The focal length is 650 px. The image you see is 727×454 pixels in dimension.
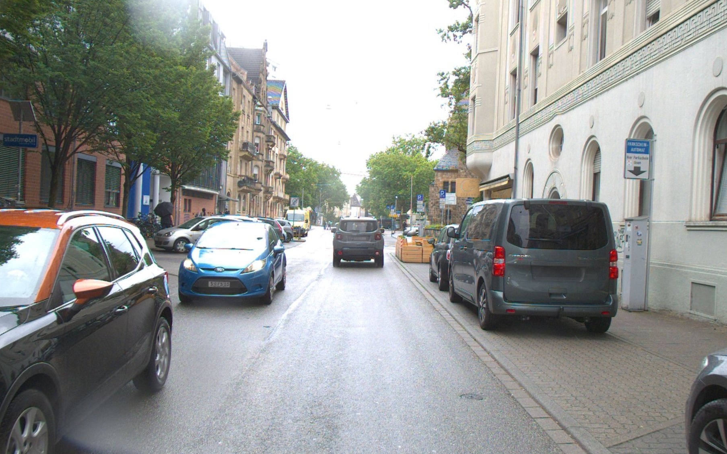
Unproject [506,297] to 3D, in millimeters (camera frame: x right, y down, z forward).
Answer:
(1983, 932, 8972)

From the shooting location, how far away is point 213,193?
5968 cm

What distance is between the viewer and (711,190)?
11.3 m

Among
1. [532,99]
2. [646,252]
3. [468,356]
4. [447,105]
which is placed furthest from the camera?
[447,105]

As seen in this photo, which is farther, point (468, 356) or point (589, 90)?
point (589, 90)

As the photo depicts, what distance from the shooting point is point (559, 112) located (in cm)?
1945

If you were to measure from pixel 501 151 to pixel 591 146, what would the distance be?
33.9 ft

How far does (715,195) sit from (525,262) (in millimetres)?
4713

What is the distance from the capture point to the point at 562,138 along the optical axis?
66.1 feet

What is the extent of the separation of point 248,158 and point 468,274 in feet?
223

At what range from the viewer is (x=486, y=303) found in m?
9.23

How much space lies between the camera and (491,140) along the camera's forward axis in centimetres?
2907

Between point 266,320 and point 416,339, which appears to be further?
point 266,320

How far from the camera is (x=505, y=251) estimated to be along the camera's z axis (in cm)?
888

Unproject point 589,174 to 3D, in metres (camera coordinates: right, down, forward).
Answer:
(6.00, -1.32, 17.21)

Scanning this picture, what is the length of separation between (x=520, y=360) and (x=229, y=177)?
65.1m

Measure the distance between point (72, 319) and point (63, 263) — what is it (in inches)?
31.7

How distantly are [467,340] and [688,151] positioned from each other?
6142 millimetres

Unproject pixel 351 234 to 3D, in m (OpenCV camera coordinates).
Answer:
(-0.41, 0.25, 21.87)

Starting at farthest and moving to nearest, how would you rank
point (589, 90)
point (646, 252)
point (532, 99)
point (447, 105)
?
point (447, 105), point (532, 99), point (589, 90), point (646, 252)

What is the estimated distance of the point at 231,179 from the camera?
234 feet

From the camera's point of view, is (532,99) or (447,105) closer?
(532,99)

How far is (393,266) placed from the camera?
75.5 feet
